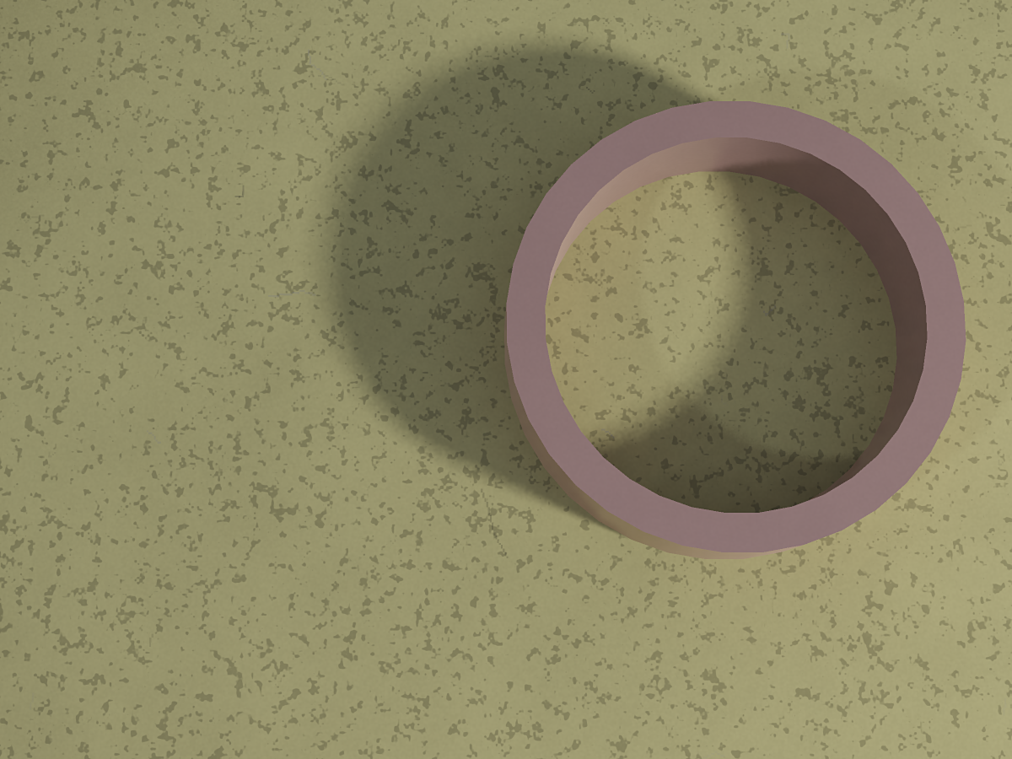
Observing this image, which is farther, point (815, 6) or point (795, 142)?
point (815, 6)

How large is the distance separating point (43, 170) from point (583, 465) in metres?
0.134

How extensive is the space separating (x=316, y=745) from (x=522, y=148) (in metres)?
0.133

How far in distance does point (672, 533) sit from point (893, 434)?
0.048 metres

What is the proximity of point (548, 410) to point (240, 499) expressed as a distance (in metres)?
0.069

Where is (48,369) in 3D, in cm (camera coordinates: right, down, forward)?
(-9.6, -0.2, 34.8)

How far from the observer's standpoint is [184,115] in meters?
0.357

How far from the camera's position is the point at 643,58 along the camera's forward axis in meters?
0.361

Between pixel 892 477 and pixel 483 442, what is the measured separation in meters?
0.084

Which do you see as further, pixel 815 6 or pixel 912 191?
pixel 815 6

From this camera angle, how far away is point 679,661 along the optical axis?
13.40 inches

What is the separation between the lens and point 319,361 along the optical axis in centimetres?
34.9

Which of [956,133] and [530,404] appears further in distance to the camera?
[956,133]

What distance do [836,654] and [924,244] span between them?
0.281ft

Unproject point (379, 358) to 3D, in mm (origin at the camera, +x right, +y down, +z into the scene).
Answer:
(-27, -4, 349)

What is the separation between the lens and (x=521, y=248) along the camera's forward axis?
32.9 cm

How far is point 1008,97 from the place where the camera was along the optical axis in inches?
14.22

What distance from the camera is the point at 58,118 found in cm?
35.6

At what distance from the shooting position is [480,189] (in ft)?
1.167

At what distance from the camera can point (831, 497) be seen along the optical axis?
0.322 m

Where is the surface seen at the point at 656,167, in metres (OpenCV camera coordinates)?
(0.031, -0.044, 0.345)
